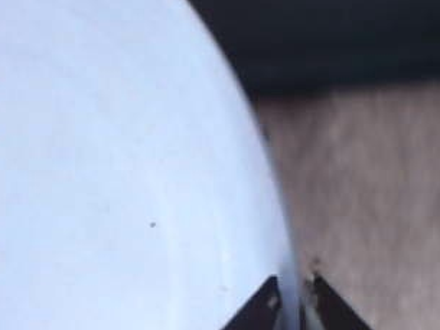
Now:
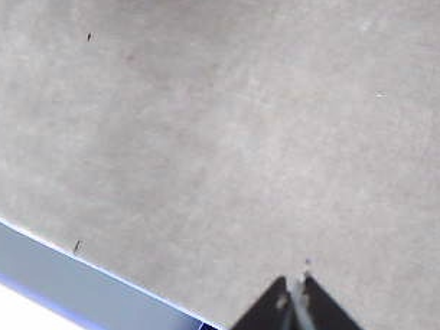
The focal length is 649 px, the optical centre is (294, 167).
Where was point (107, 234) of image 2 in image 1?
out of view
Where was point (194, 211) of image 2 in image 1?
out of view
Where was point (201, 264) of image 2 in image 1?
out of view
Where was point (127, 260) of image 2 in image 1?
out of view
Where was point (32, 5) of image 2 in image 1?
out of view
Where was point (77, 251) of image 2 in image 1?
out of view
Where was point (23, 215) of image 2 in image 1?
out of view
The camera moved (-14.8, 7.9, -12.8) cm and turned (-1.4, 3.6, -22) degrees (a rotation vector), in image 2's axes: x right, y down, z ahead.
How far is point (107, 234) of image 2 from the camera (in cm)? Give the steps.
Match in image 1: out of view, so can't triangulate
Depth: about 45.5 cm
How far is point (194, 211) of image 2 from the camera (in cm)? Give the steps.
Match in image 1: out of view, so can't triangulate
Depth: about 43.6 cm
